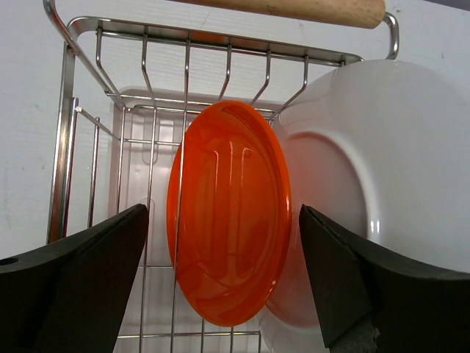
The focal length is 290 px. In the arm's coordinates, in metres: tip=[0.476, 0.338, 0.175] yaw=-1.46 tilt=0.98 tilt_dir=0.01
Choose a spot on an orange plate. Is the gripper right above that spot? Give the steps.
Orange plate: at (236, 191)
Spot straight below the gripper: (213, 211)
Error right in the picture ≈ 0.013 m
Error up in the picture ≈ 0.014 m
Picture right, in the arm's axes = (cos(yaw), sin(yaw)) = (cos(-1.46), sin(-1.46)) = (0.111, -0.994)
Picture up, in the arm's axes = (-sin(yaw), cos(yaw)) = (0.994, 0.111)
Move = error right · picture right + error up · picture up = 0.013 · (0.111, -0.994) + 0.014 · (0.994, 0.111) = (0.015, -0.011) m
New position = tip + move = (0.476, 0.338) + (0.015, -0.011) = (0.491, 0.327) m
Distance to move = √(0.015² + (-0.011)²) = 0.019 m
Lined up (within 0.02 m)? 0.019 < 0.02, so yes
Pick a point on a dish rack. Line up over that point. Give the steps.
Dish rack: at (149, 117)
Spot straight below the gripper: (213, 211)
Error right in the picture ≈ -0.059 m
Error up in the picture ≈ 0.091 m
Picture right, in the arm's axes = (cos(yaw), sin(yaw)) = (cos(-1.46), sin(-1.46)) = (0.111, -0.994)
Picture up, in the arm's axes = (-sin(yaw), cos(yaw)) = (0.994, 0.111)
Move = error right · picture right + error up · picture up = -0.059 · (0.111, -0.994) + 0.091 · (0.994, 0.111) = (0.084, 0.069) m
New position = tip + move = (0.476, 0.338) + (0.084, 0.069) = (0.560, 0.407) m
Distance to move = √(0.084² + 0.069²) = 0.109 m
Already lined up (within 0.02 m)? 0.109 ≥ 0.02, so no
